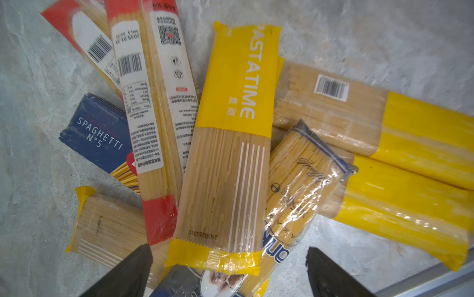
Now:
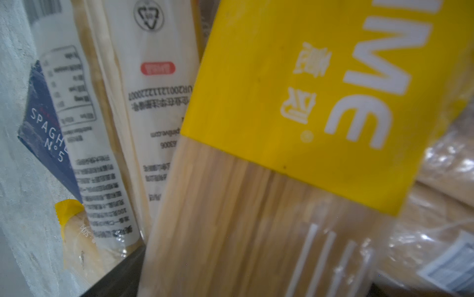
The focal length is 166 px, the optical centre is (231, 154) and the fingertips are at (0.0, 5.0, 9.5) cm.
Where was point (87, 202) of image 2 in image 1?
[139, 146]
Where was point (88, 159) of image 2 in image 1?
[145, 124]
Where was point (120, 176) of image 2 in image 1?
[157, 132]
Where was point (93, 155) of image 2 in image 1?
[147, 122]
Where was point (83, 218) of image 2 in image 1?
[97, 196]
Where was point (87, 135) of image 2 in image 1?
[146, 114]
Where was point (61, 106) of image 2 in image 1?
[134, 103]
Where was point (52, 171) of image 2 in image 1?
[87, 155]
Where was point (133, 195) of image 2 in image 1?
[165, 139]
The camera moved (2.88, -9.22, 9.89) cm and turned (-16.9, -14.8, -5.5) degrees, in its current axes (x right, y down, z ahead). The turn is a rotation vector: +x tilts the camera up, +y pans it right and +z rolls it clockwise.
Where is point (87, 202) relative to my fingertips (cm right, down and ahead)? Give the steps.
Match in image 1: (139, 146)
Lens distortion: small
Without the rotation = (139, 146) rotated by (16.9, 14.8, 5.5) degrees = (189, 91)
Disparity in y = 91 - 202 = -111 px
Pixels from centre = 91 - 154 = -63 px
Depth = (focal length * move down - pixels from centre * move ahead) / disparity = (166 * (-9.22) - (-63) * 9.89) / (-111) = (-1530.52 - (-623.07)) / (-111) = -907.45 / (-111) = 8.2 cm
Right of the camera ≈ -7.1 cm
Down from the camera ≈ 2.2 cm
Offset = (right, down, depth) - fingertips = (-7.1, 2.2, 8.2) - (0.0, 5.0, 9.5) = (-7.1, -2.8, -1.3) cm
Between the fingers? no
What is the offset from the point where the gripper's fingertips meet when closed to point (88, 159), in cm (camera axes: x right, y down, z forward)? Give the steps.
Match in image 1: (145, 124)
Lens distortion: small
Without the rotation = (145, 124) rotated by (16.9, 14.8, 5.5) degrees = (194, 68)
Disparity in x = 194 - 88 = 106 px
Pixels from centre = 194 - 231 = -37 px
Depth = (focal length * move right - pixels from centre * move ahead) / disparity = (166 * 2.88 - (-37) * 9.89) / 106 = (478.08 - (-365.93)) / 106 = 844.01 / 106 = 8.0 cm
Right of the camera = (x - centre x) * depth / focal length = (88 - 231) * 8.0 / 166 = -6.9 cm
Down from the camera = (y - centre y) * depth / focal length = (159 - 154) * 8.0 / 166 = 0.2 cm
Offset = (right, down, depth) - fingertips = (-6.9, 0.2, 8.0) - (0.0, 5.0, 9.5) = (-6.9, -4.8, -1.5) cm
Between the fingers? no
